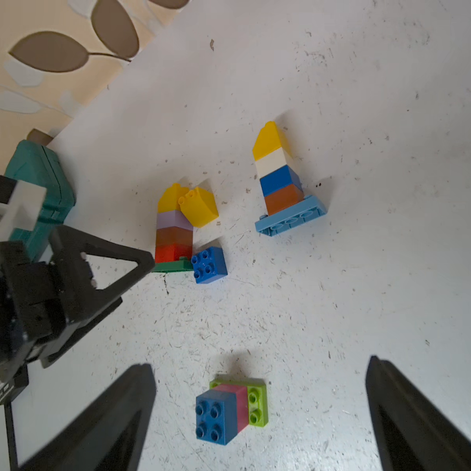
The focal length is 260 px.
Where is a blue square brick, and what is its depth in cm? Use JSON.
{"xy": [216, 409], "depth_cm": 22.8}
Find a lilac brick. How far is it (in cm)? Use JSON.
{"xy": [171, 218], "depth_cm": 31.9}
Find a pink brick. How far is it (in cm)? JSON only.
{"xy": [239, 389], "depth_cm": 25.3}
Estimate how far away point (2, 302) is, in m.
0.192
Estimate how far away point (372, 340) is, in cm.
22.4
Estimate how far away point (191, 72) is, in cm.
40.3
